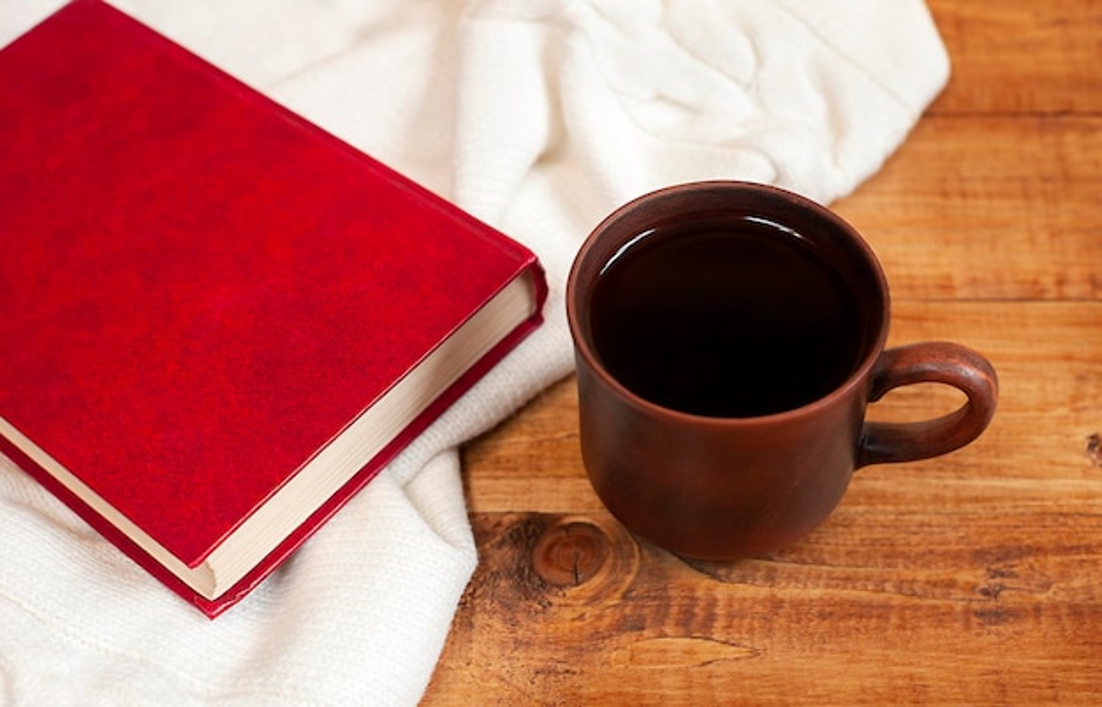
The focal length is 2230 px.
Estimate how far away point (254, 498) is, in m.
0.609
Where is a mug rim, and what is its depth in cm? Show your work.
Location: (756, 190)
Opposite edges: (565, 292), (889, 313)
Apparent size = sqrt((889 - 565)**2 + (313 - 292)**2) = 325 px
True size ~ 8.5 cm
Depth = focal length * true size / apparent size = 2230 * 8.5 / 325 = 58.3 cm
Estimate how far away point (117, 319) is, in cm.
65.1
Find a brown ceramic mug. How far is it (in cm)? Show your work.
Location: (743, 368)
Opposite edges: (567, 284), (955, 449)
Apparent size = sqrt((955 - 567)**2 + (449 - 284)**2) = 422 px
True size ~ 11.5 cm
Depth = focal length * true size / apparent size = 2230 * 11.5 / 422 = 60.8 cm
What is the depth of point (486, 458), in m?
0.671
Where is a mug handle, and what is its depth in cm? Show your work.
Location: (942, 426)
Opposite edges: (858, 461), (983, 357)
Apparent size = sqrt((983 - 858)**2 + (461 - 357)**2) = 163 px
True size ~ 4.4 cm
Depth = focal length * true size / apparent size = 2230 * 4.4 / 163 = 60.2 cm
